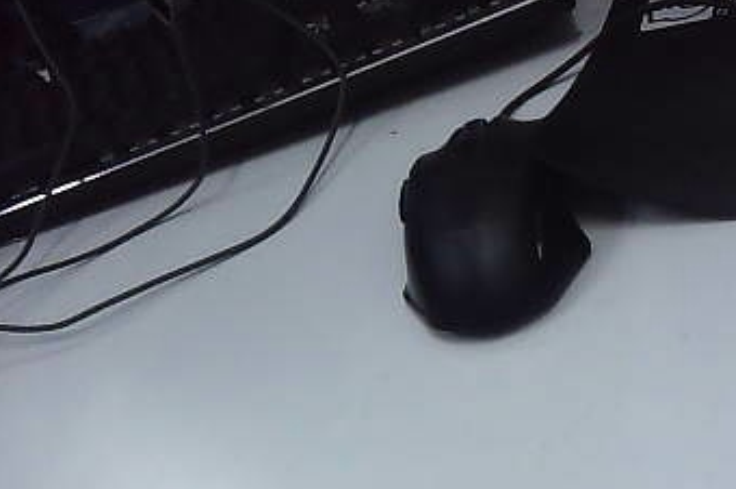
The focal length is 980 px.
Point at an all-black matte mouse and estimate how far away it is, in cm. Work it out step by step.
Position in the image: (492, 230)
Endpoints: (405, 262), (565, 195)
Apparent size = √((565 − 405)² + (262 − 195)²) = 173 px
Actual size ≈ 6.1 cm
Distance = focal length × actual size ÷ apparent size = 980 × 6.1 ÷ 173 = 34.6 cm
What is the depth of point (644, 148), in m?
0.366
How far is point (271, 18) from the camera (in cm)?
51.8
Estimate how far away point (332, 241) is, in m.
0.416
